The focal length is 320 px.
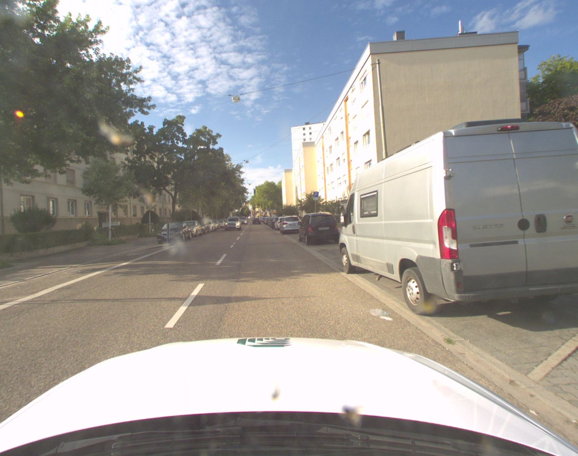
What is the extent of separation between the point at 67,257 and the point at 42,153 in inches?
227

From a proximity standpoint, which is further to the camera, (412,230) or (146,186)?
(146,186)

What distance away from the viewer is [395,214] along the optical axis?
534 cm

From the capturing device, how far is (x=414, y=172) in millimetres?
4607

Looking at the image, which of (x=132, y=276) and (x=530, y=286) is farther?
(x=132, y=276)

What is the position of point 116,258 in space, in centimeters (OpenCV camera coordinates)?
(-744, 130, 1333)

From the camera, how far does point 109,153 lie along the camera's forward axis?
11.8 metres

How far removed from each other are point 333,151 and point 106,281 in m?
43.8

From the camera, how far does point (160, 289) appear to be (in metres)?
6.76

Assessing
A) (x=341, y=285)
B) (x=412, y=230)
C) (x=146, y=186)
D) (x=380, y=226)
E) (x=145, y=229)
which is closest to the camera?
(x=412, y=230)

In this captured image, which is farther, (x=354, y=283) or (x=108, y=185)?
(x=108, y=185)

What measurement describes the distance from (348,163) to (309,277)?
33.4 meters

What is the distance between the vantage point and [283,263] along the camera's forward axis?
10.4 metres

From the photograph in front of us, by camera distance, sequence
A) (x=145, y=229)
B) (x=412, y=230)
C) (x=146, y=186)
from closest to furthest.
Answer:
(x=412, y=230) < (x=145, y=229) < (x=146, y=186)

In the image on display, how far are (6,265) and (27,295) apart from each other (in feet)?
24.6

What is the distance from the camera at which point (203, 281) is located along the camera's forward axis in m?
7.66

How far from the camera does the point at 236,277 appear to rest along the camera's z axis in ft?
26.9

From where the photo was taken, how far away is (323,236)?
52.2ft

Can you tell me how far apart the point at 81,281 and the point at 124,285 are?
1462 mm

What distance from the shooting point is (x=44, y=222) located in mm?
18638

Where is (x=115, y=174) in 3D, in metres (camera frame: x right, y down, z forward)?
(-11.84, -3.61, 20.98)

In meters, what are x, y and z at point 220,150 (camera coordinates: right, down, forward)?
(-8.18, -9.06, 37.37)

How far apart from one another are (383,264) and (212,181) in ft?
99.1
